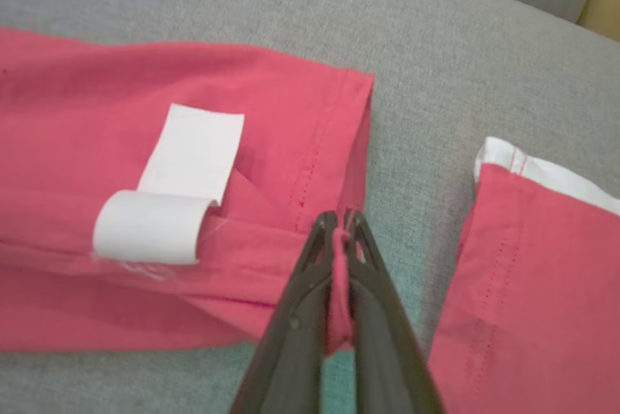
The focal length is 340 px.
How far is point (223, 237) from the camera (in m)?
0.093
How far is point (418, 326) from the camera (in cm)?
13.3
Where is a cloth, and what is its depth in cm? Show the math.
Position in the image: (32, 111)
Edges: (130, 348), (135, 46)
Span in the image = √((135 - 130)² + (348 - 46)²) = 302 px
Physical span ≈ 11.2 cm
Distance from the camera = focal length · physical span / span in the image = 340 · 11.2 / 302 = 12.6 cm
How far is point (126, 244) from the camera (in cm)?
8.5
